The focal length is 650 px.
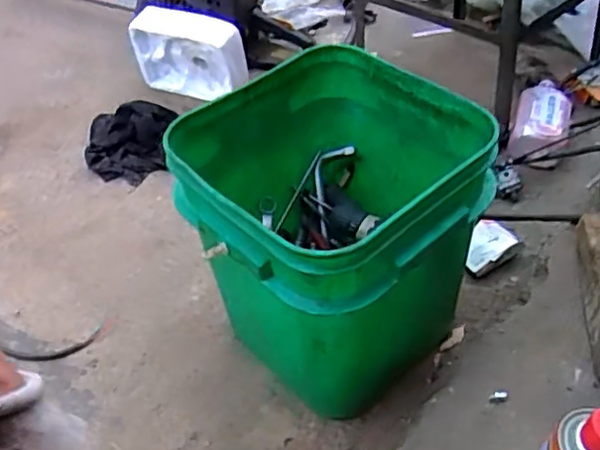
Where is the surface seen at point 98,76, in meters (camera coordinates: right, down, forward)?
(-0.386, -0.285, 1.255)

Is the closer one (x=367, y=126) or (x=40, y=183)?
(x=367, y=126)

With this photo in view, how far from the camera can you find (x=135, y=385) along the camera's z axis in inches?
32.92

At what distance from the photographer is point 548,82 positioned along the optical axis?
3.384ft

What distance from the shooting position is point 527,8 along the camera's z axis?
1130 millimetres

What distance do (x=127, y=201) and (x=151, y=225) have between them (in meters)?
0.093

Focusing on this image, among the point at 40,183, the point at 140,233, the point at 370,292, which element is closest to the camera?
the point at 370,292

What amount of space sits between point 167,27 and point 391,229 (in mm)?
748

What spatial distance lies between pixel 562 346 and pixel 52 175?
0.867 metres

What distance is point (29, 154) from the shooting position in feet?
3.856

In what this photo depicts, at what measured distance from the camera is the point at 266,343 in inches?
30.58

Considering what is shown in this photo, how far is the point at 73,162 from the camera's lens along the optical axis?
1.138 metres

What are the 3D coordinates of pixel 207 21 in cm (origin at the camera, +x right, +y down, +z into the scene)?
(-16.1, -35.7, 113.6)

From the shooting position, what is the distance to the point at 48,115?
4.062 feet

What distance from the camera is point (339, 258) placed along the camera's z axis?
1.767 ft

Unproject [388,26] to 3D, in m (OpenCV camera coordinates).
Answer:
(0.181, -0.408, 1.318)

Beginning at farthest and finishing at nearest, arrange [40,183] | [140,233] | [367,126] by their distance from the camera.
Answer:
[40,183]
[140,233]
[367,126]

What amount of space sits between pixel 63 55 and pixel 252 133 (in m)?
0.733

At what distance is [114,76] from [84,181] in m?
0.242

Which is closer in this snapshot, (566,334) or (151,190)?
(566,334)

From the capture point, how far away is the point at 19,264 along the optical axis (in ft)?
3.302

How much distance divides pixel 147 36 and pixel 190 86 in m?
0.127

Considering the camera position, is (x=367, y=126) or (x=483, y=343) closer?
(x=483, y=343)
